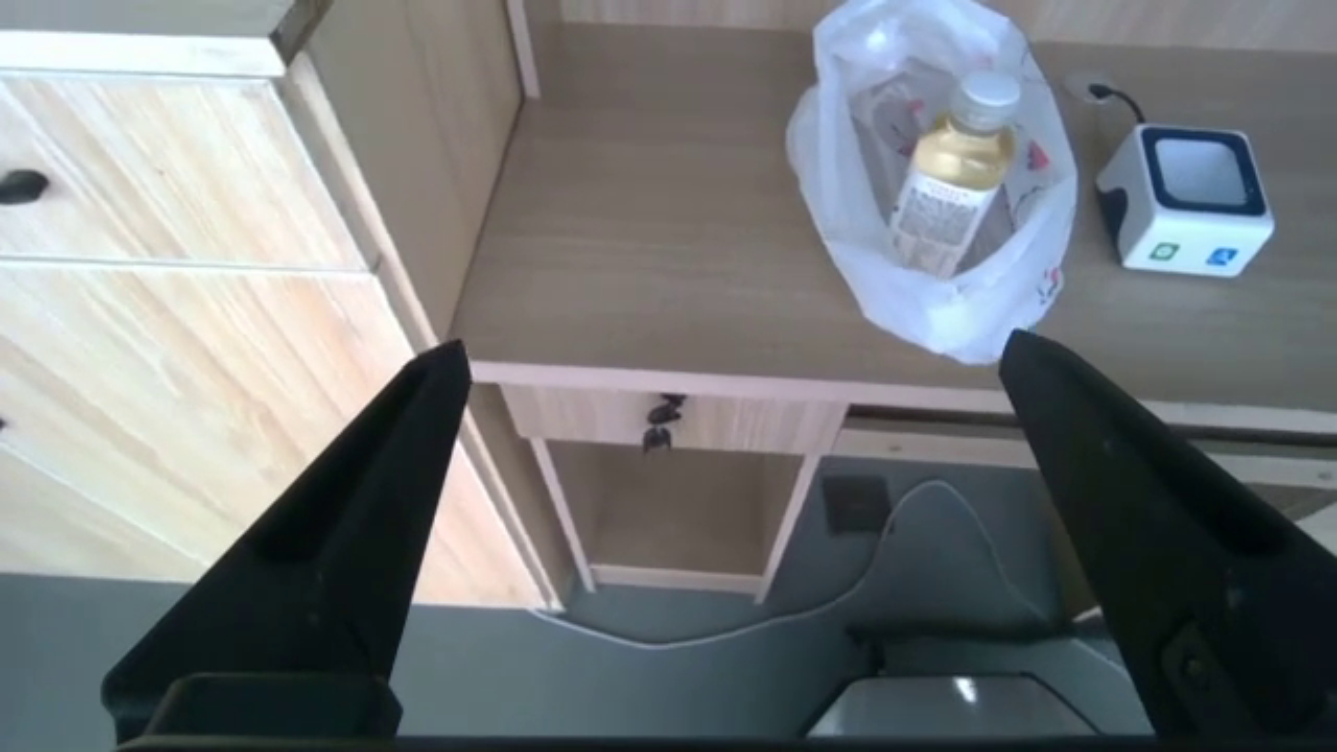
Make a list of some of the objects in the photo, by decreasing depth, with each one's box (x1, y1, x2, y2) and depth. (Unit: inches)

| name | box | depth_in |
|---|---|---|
| wooden drawer cabinet | [0, 443, 207, 581] | 38.0 |
| white plastic bag | [788, 0, 1078, 363] | 25.4 |
| wooden drawer cabinet | [503, 386, 844, 455] | 23.7 |
| wooden drawer cabinet | [0, 267, 412, 562] | 22.6 |
| plastic bottle | [890, 71, 1022, 280] | 17.5 |
| wooden drawer cabinet | [0, 75, 368, 269] | 14.4 |

